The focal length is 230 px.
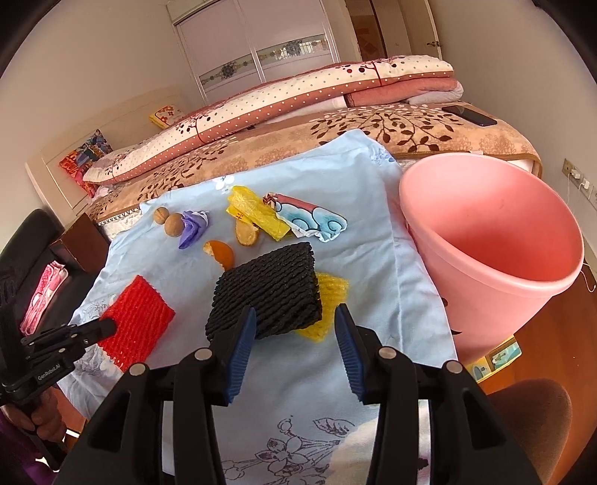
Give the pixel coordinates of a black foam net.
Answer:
(267, 295)

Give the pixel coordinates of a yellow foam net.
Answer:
(328, 299)

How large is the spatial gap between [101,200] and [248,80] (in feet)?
7.128

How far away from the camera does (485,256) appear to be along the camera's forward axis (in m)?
0.268

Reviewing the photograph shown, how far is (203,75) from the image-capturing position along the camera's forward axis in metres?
2.077

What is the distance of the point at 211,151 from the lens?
620 millimetres

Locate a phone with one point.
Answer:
(470, 115)

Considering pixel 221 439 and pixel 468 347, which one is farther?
pixel 468 347

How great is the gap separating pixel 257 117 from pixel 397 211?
23.52 inches

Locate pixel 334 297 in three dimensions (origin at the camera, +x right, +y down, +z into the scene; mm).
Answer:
(28, 33, 169)

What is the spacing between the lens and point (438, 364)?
0.358ft

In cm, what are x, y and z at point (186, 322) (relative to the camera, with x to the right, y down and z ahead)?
(-10.9, 6.7, 20.1)

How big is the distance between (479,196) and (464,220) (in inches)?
1.75

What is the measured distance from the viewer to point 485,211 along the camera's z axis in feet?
0.807

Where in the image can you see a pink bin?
(496, 254)

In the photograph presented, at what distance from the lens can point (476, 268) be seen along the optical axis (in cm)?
11.7

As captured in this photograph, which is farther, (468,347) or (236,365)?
(468,347)

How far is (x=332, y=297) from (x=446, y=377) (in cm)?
11.2

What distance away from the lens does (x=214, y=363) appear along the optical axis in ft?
0.236

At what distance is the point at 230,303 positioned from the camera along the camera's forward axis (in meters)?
0.174

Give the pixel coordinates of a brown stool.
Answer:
(530,414)

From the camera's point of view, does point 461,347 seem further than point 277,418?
Yes
